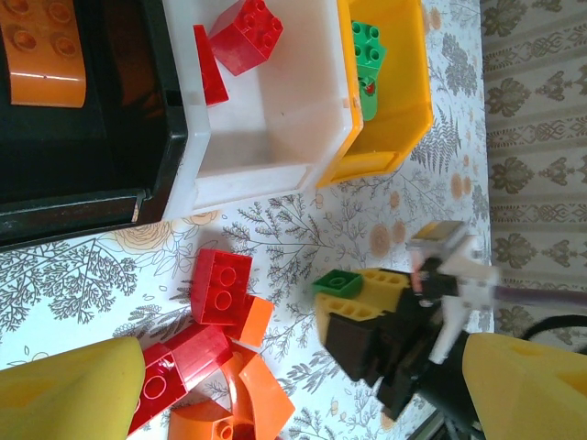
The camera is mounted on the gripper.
foreground pick, the surface at 167,375 vs the surface at 559,21 ... The surface at 167,375
real distance the surface at 88,76 to the surface at 106,236 ... 9.1cm
the surface at 357,115 distance from viewpoint ... 24.1cm
